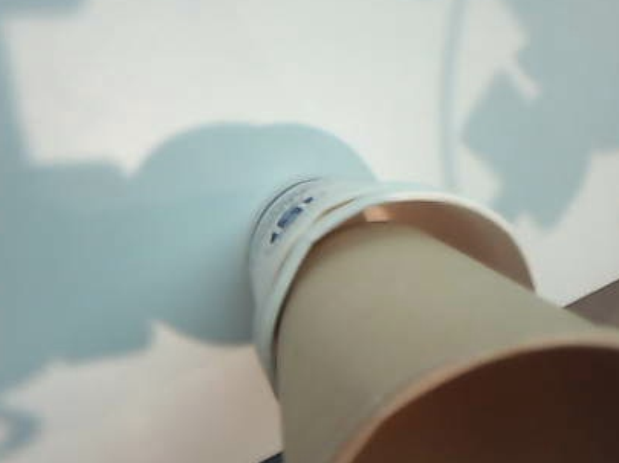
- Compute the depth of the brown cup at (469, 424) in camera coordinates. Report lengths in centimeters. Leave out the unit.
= 16
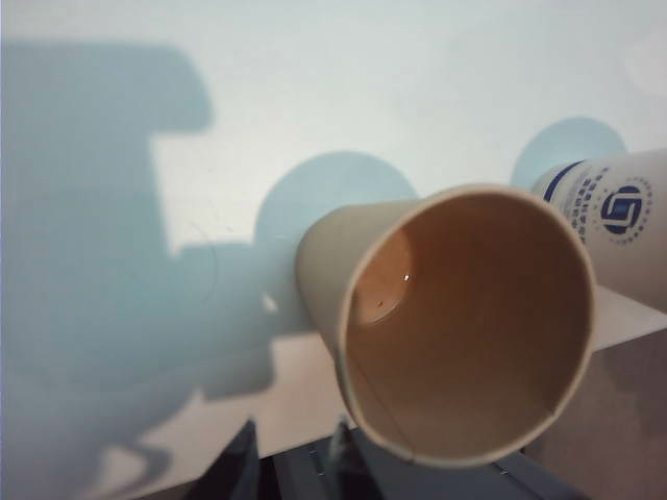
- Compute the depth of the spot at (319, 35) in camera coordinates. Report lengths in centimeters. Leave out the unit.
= 19
